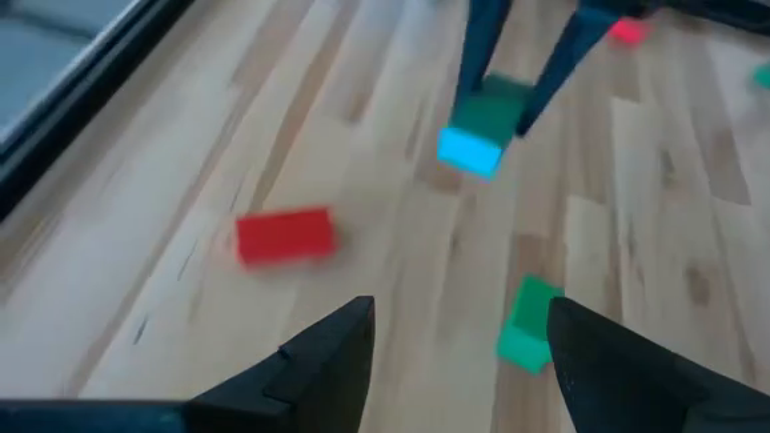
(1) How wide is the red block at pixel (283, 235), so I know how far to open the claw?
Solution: From the image, the width of the red block at pixel (283, 235) is estimated at 3.2 cm.
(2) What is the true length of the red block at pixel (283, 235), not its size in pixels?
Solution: The overall length of the red block at pixel (283, 235) works out to 6.0 cm.
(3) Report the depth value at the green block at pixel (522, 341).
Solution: The green block at pixel (522, 341) lies at roughly 26.7 cm from the camera.
